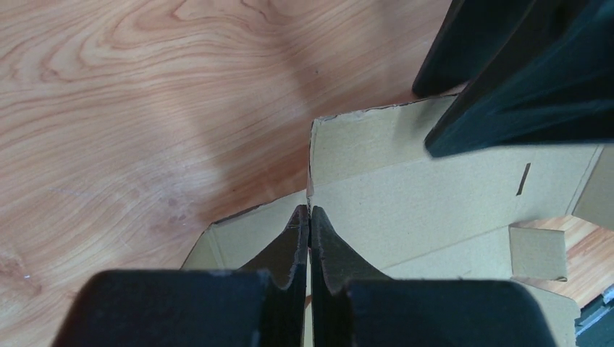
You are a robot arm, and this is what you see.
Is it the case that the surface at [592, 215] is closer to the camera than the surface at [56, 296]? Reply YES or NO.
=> NO.
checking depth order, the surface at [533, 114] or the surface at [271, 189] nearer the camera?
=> The surface at [533, 114].
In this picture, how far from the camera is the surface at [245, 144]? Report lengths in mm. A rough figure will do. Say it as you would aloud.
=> One hundred ninety-eight millimetres.
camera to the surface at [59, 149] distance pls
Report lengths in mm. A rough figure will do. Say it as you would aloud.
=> One hundred seventy-one millimetres.
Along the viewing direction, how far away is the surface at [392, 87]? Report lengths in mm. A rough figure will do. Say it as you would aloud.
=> Two hundred nineteen millimetres.
